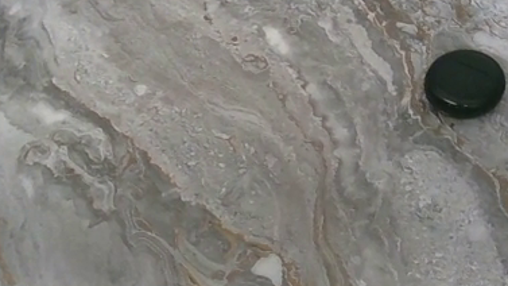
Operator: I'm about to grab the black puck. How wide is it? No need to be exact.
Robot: Approx. 49 millimeters.
